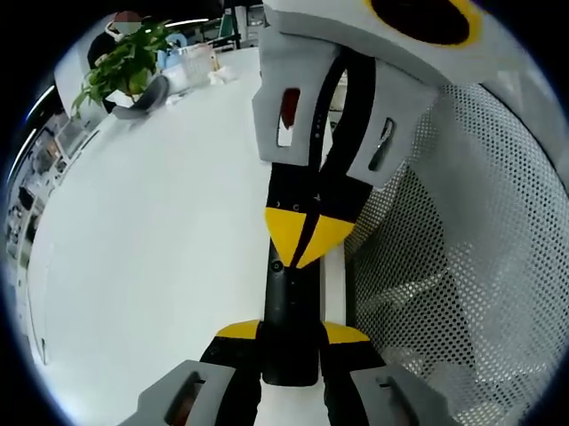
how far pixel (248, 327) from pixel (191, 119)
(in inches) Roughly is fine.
14

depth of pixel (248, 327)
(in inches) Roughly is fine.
4

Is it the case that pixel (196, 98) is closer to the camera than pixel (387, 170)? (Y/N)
N

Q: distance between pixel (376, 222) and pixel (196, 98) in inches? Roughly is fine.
18

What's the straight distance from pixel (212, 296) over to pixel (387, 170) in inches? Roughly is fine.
6

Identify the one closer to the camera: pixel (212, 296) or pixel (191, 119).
pixel (212, 296)

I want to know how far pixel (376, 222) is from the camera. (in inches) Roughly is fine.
7

